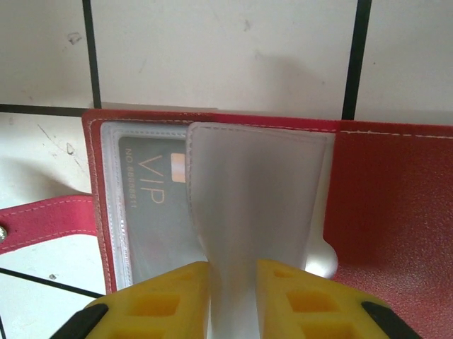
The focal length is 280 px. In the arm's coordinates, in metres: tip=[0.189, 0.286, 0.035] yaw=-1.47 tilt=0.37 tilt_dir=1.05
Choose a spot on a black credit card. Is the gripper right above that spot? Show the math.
Black credit card: pixel (148, 212)
Spot straight below the gripper: (239, 261)
Offset right in the image ≈ -0.038 m
Offset up in the image ≈ 0.014 m
Image right, in the arm's axes = (cos(yaw), sin(yaw)) = (cos(-1.47), sin(-1.47)) = (0.101, -0.995)
Image up, in the arm's axes = (-sin(yaw), cos(yaw)) = (0.995, 0.101)
Move = offset right * image right + offset up * image up = -0.038 * (0.101, -0.995) + 0.014 * (0.995, 0.101) = (0.010, 0.039) m
New position = tip + move = (0.189, 0.286) + (0.010, 0.039) = (0.199, 0.325) m
Distance to move = sqrt(0.010^2 + 0.039^2) = 0.040 m
Lined up (within 0.02 m)? 0.040 >= 0.02, so no
